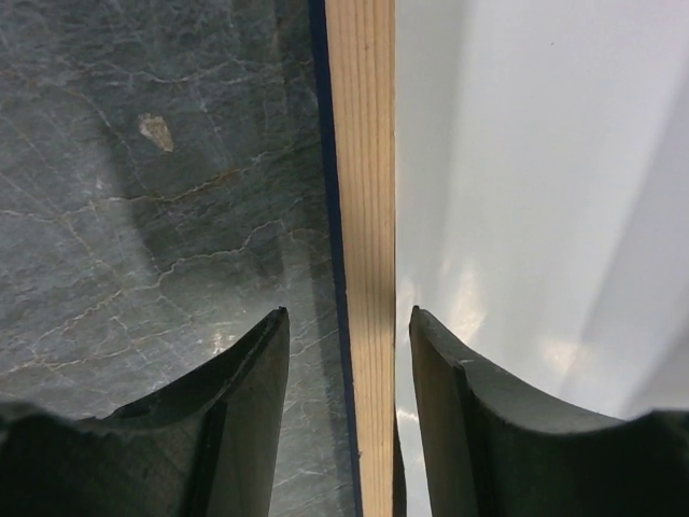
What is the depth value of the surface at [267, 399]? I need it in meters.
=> Approximately 0.105 m.
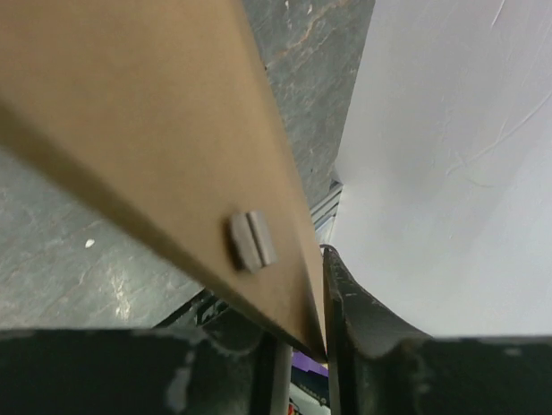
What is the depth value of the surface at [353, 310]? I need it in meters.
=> Approximately 0.085 m.
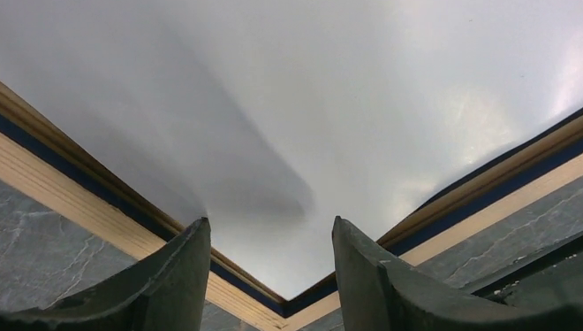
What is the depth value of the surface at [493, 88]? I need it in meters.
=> Approximately 0.158 m.
